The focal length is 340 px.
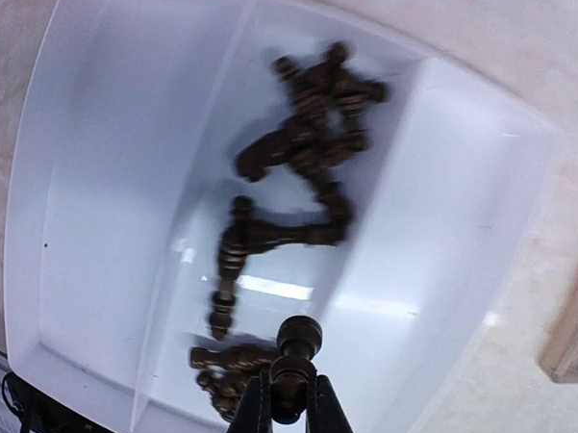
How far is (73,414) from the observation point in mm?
199

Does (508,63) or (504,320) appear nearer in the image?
(508,63)

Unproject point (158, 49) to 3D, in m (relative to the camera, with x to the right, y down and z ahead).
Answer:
(-0.070, -0.091, 0.160)

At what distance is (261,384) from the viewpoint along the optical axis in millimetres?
83

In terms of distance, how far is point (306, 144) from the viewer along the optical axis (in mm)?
157

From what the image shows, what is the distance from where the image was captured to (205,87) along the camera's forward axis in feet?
0.54

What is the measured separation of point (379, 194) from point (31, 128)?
7.55 inches

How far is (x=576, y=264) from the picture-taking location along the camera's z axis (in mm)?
177

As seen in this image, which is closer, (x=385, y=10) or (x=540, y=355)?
(x=385, y=10)

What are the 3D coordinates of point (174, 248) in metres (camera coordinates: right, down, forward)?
(-0.064, 0.018, 0.181)

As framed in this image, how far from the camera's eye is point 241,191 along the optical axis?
0.17 m

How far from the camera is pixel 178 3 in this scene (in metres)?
0.15

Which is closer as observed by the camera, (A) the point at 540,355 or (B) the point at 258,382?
(B) the point at 258,382

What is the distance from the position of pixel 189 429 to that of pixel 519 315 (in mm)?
241

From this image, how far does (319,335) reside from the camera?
0.380 ft

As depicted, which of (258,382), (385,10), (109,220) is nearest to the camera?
(258,382)

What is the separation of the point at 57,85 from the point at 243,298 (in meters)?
0.16

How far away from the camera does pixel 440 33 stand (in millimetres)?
154

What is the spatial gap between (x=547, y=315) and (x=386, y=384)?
12.7cm

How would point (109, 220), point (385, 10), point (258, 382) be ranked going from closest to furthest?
1. point (258, 382)
2. point (385, 10)
3. point (109, 220)

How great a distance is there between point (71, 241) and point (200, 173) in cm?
9.9

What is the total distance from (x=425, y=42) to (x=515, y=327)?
18.9cm

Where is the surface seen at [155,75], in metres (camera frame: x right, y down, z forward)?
(-0.072, -0.076, 0.163)
